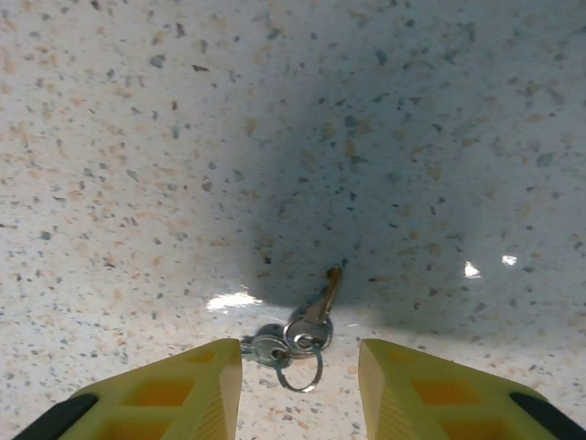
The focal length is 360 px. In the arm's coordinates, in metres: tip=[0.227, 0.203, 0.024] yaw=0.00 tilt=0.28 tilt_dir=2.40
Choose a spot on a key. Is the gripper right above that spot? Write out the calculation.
Key: pixel (267, 350)
Going straight down, the gripper lands at: (309, 327)
Gap right in the image ≈ -0.013 m
Gap up in the image ≈ -0.011 m
Image right, in the arm's axes = (cos(yaw), sin(yaw)) = (cos(0.00), sin(0.00)) = (1.000, 0.000)
Image up, in the arm's axes = (-sin(yaw), cos(yaw)) = (0.000, 1.000)
Move = gap right × image right + gap up × image up = -0.013 × (1.000, 0.000) + (-0.011) × (0.000, 1.000) = (-0.013, -0.011) m
Goal = tip + move = (0.227, 0.203) + (-0.013, -0.011) = (0.214, 0.192) m
Distance to move = √((-0.013)² + (-0.011)²) = 0.017 m
Lined up (within 0.02 m)? 0.017 < 0.02, so yes
